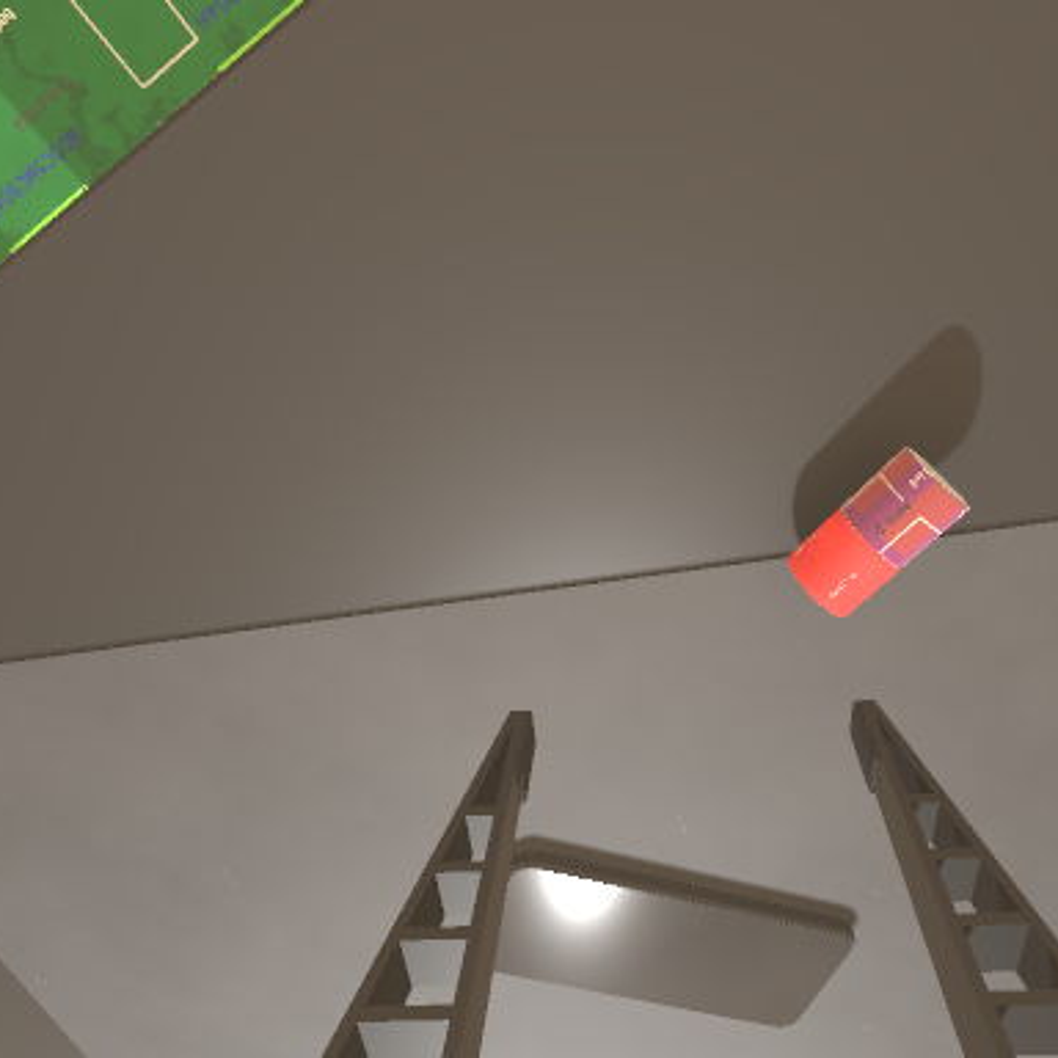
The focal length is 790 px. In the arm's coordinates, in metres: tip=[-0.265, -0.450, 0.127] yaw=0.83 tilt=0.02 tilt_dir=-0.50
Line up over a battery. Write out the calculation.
Battery: pixel (877, 533)
Spot straight below the gripper: (671, 501)
Offset right in the picture ≈ 0.059 m
Offset up in the picture ≈ 0.000 m
Picture right, in the arm's axes = (cos(yaw), sin(yaw)) = (cos(0.83), sin(0.83)) = (0.675, 0.738)
Picture up, in the arm's axes = (-sin(yaw), cos(yaw)) = (-0.738, 0.675)
Move = offset right × picture right + offset up × picture up = 0.059 × (0.675, 0.738) + 0.000 × (-0.738, 0.675) = (0.040, 0.044) m
New position = tip + move = (-0.265, -0.450) + (0.040, 0.044) = (-0.225, -0.406) m
Length of the move = √(0.040² + 0.044²) = 0.059 m
Lined up before moving (within 0.02 m)? 0.059 ≥ 0.02, so no
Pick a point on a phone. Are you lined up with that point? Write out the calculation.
Phone: pixel (665, 940)
Spot straight below the gripper: (671, 501)
Offset right in the picture ≈ -0.007 m
Offset up in the picture ≈ -0.211 m
Picture right, in the arm's axes = (cos(yaw), sin(yaw)) = (cos(0.83), sin(0.83)) = (0.675, 0.738)
Picture up, in the arm's axes = (-sin(yaw), cos(yaw)) = (-0.738, 0.675)
Move = offset right × picture right + offset up × picture up = -0.007 × (0.675, 0.738) + (-0.211) × (-0.738, 0.675) = (0.151, -0.148) m
New position = tip + move = (-0.265, -0.450) + (0.151, -0.148) = (-0.114, -0.598) m
Length of the move = √(0.151² + (-0.148)²) = 0.211 m
Lined up (within 0.02 m)? 0.211 ≥ 0.02, so no
